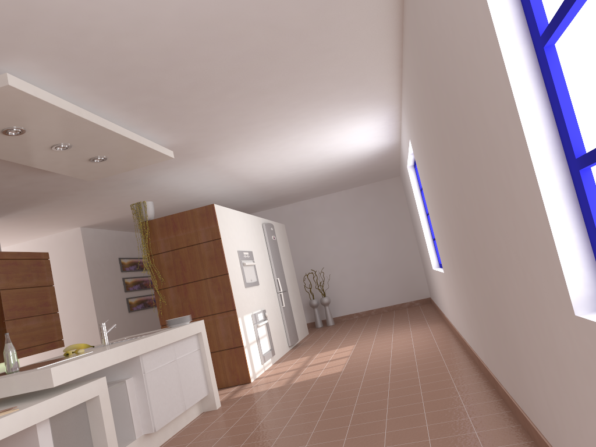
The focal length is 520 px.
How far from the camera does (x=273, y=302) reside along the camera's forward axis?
7.31 meters

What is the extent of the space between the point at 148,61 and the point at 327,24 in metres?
1.16

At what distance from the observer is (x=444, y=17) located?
2.08 meters

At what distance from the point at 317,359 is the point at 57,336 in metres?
3.19

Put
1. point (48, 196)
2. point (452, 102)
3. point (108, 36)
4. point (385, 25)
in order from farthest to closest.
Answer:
point (48, 196) > point (385, 25) > point (108, 36) > point (452, 102)

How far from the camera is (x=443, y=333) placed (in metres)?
5.97

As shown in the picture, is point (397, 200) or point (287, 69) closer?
point (287, 69)

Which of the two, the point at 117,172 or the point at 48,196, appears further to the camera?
the point at 48,196

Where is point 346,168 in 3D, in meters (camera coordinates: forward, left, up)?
(8.08, -0.75, 0.86)

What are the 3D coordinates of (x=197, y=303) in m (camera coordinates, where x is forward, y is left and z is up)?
(5.73, 1.12, -0.89)

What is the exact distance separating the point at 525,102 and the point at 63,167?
4062 mm

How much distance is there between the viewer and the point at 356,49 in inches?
148

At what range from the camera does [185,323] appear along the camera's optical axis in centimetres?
458

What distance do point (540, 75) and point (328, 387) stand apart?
3.60 metres

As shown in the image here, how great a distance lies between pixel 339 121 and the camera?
5.46 metres

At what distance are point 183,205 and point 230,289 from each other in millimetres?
2853

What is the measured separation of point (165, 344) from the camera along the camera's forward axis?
3954 millimetres

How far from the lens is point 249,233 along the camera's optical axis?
6.93m

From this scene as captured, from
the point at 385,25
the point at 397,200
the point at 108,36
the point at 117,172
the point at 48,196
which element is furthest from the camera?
the point at 397,200

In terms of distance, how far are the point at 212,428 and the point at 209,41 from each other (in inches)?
111

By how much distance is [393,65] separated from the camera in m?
4.23

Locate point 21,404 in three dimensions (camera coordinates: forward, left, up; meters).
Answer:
(2.70, 1.44, -0.95)

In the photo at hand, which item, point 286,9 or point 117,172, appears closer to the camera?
point 286,9
